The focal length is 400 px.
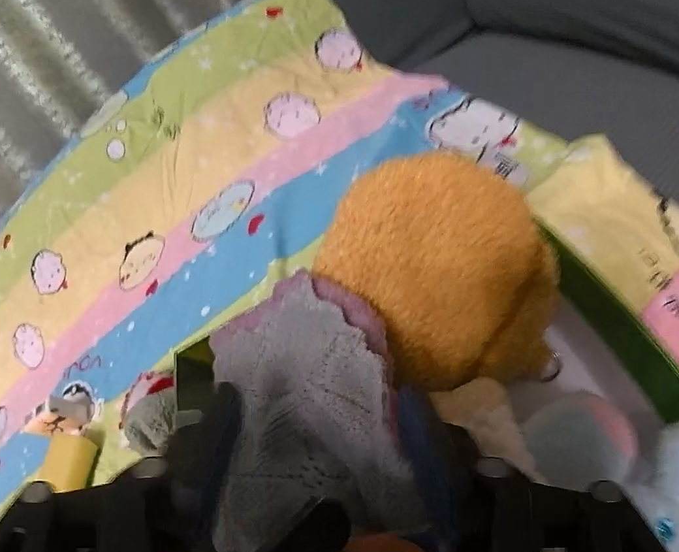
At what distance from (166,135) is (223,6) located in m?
0.549

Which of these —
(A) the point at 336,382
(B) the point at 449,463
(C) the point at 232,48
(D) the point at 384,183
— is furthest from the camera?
(C) the point at 232,48

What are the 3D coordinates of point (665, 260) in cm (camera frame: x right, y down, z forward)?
(21.5, -1.2, 20.0)

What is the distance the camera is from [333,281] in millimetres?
180

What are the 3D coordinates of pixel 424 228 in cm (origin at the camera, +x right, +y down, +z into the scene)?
(3.5, -2.0, 16.5)

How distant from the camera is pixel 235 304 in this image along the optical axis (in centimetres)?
35.5

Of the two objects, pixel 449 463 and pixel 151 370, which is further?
pixel 151 370

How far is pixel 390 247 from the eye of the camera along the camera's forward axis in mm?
170

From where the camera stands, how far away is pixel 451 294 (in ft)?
0.550

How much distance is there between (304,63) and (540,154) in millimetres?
373

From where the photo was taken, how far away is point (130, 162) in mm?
524

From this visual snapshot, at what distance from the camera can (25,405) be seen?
18.44 inches

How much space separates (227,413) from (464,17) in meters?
0.733

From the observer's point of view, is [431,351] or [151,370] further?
[151,370]

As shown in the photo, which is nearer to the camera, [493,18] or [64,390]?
[64,390]

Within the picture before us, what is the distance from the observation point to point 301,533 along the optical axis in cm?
8.7

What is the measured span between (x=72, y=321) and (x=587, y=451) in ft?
2.169

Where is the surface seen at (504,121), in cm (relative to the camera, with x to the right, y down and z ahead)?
(16.6, -15.5, 35.9)

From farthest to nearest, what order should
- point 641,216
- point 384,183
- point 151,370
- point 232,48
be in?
point 232,48 → point 151,370 → point 641,216 → point 384,183

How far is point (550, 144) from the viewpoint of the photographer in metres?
0.310

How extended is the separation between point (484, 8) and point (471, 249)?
1.894ft

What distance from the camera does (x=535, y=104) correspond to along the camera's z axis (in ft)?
1.232

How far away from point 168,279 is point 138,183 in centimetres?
19.2
